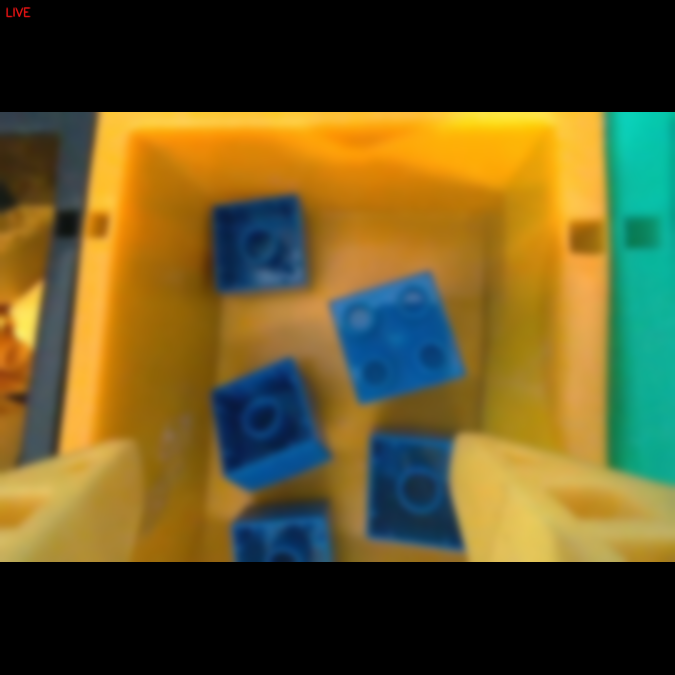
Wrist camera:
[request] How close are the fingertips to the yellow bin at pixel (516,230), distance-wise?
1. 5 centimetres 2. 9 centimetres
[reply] 2
